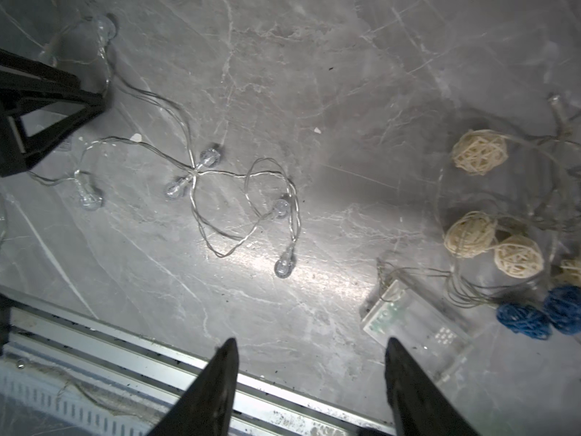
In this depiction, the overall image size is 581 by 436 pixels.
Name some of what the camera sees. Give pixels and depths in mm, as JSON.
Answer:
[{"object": "counter", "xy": [321, 271], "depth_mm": 222}]

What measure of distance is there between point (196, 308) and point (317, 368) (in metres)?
0.132

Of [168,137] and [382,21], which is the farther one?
[168,137]

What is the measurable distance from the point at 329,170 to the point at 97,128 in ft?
0.771

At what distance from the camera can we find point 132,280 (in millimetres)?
269

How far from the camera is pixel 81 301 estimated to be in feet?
0.945

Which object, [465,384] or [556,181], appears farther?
[465,384]

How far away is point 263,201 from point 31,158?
0.588ft

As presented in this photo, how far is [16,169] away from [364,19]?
28.1 centimetres

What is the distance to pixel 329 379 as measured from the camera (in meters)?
0.234

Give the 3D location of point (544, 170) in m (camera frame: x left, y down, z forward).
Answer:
(-0.193, -0.034, 0.173)

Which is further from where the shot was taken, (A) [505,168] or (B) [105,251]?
(B) [105,251]

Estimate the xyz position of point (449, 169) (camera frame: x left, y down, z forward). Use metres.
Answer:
(-0.128, -0.036, 0.188)

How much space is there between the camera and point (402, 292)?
206 millimetres

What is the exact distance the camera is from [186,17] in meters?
0.218

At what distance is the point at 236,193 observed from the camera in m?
0.230

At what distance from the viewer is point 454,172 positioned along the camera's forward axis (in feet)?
0.615

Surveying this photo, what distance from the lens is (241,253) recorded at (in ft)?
0.778
